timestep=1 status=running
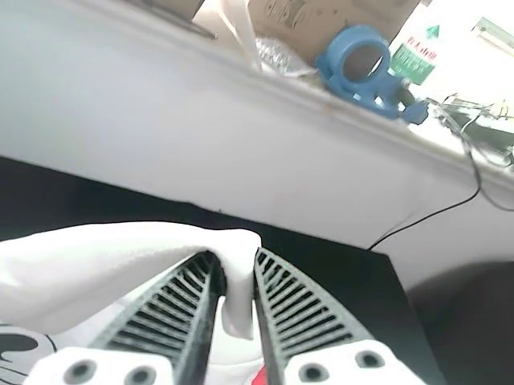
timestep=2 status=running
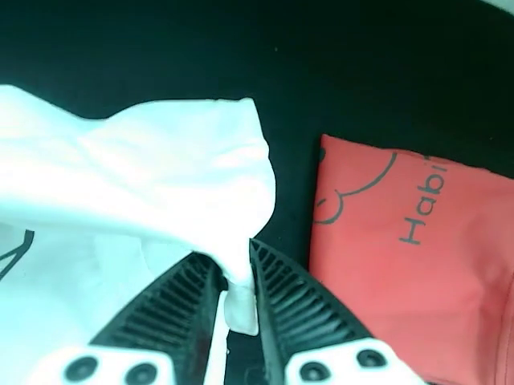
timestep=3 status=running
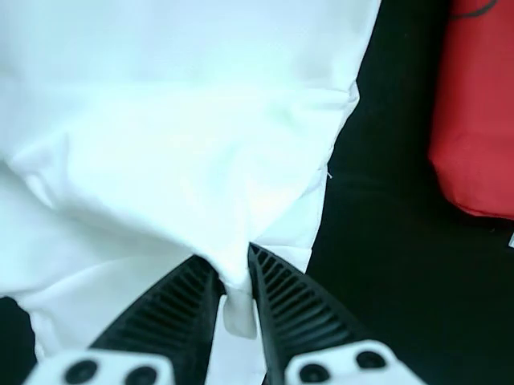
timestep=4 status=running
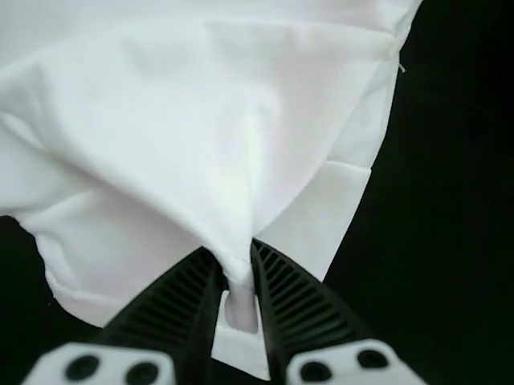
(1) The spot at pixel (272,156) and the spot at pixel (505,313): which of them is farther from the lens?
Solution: The spot at pixel (505,313).
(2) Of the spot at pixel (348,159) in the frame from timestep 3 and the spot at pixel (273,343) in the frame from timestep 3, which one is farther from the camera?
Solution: The spot at pixel (348,159) in the frame from timestep 3.
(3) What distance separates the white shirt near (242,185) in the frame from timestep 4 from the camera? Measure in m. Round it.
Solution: 0.14 m.
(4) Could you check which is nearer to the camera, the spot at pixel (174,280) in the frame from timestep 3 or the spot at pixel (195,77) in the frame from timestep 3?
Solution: The spot at pixel (174,280) in the frame from timestep 3.
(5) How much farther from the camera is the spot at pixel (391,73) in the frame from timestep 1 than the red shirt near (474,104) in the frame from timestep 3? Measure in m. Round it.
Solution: 0.30 m.
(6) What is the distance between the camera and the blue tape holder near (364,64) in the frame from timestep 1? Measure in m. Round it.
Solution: 0.47 m.
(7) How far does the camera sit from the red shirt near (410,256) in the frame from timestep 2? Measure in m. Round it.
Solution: 0.24 m.
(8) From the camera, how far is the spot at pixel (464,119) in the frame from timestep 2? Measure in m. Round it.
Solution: 0.28 m.
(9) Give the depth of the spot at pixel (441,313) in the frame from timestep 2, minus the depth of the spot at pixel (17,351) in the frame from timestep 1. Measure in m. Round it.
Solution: -0.11 m.
